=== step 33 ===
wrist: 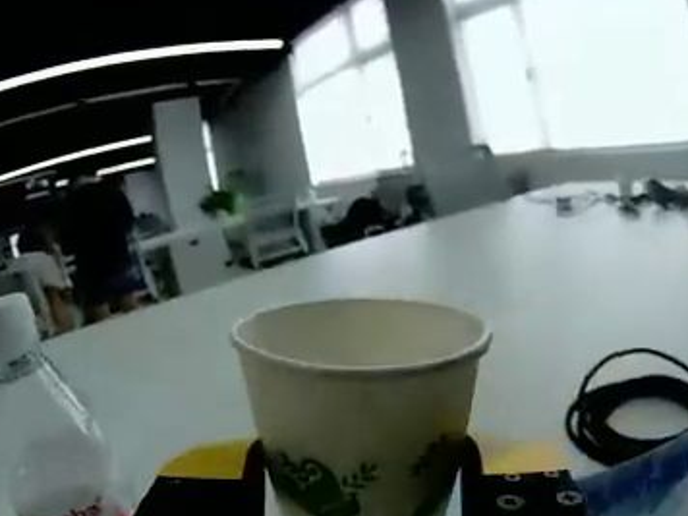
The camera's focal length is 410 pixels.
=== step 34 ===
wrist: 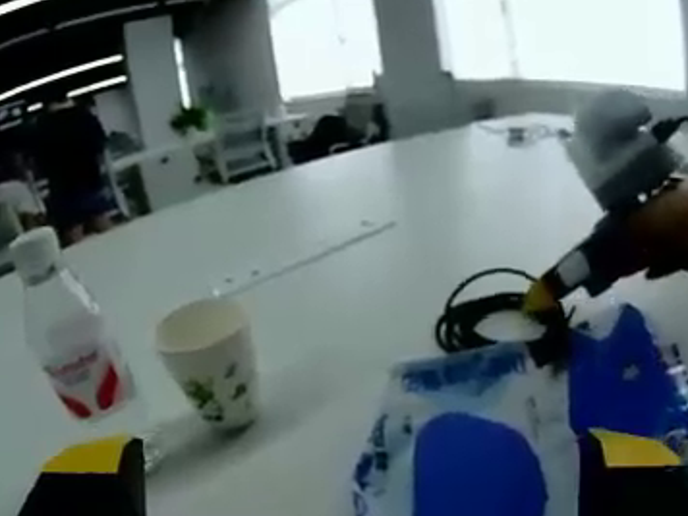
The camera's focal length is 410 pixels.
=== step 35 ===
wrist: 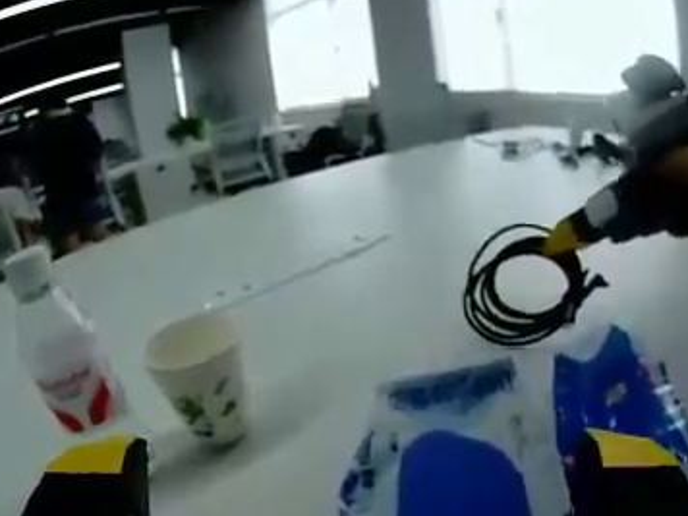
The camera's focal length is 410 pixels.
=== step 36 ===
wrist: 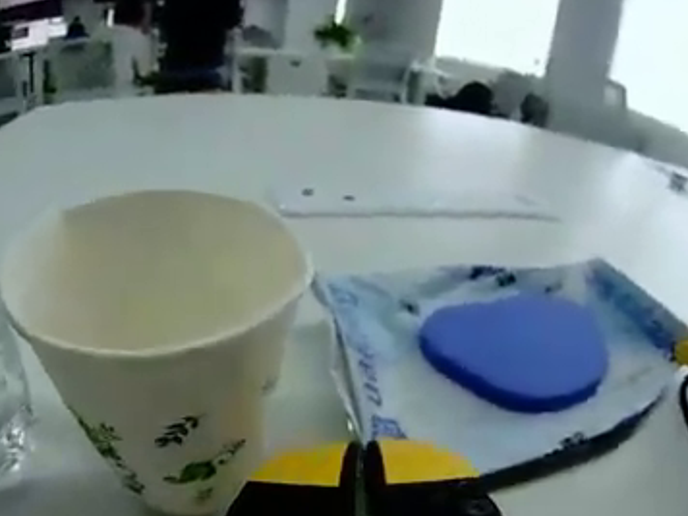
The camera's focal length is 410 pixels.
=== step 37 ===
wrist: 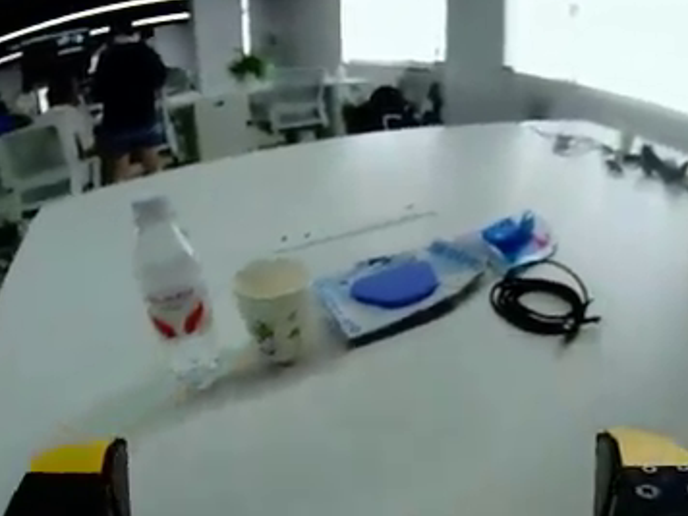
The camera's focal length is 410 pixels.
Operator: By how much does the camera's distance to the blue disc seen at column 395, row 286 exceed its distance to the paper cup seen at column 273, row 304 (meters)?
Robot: approx. 0.13 m
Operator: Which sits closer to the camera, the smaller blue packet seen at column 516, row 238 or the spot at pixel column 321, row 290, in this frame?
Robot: the spot at pixel column 321, row 290
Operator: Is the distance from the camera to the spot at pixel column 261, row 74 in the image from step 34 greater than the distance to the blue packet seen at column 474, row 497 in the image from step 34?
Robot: yep
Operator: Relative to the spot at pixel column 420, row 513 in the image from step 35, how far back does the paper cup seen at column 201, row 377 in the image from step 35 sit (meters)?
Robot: approx. 0.05 m
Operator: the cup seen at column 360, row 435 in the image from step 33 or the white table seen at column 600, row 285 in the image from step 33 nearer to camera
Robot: the cup
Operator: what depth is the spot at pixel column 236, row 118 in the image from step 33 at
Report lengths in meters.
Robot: approx. 5.72 m
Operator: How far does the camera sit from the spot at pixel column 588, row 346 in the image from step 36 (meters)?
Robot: approx. 0.18 m
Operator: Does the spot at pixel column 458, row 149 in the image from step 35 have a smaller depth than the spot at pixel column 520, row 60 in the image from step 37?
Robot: yep
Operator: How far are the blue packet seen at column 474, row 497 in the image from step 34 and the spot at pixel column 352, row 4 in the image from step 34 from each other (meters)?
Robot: approx. 3.81 m
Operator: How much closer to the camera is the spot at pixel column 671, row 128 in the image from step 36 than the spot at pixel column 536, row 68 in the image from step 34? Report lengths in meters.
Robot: 0.42 m
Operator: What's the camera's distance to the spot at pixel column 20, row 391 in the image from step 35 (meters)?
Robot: approx. 0.35 m
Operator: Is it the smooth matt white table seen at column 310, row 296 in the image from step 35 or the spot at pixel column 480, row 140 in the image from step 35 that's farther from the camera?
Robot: the spot at pixel column 480, row 140 in the image from step 35
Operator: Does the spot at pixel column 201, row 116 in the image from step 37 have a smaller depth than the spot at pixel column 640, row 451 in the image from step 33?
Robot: nope
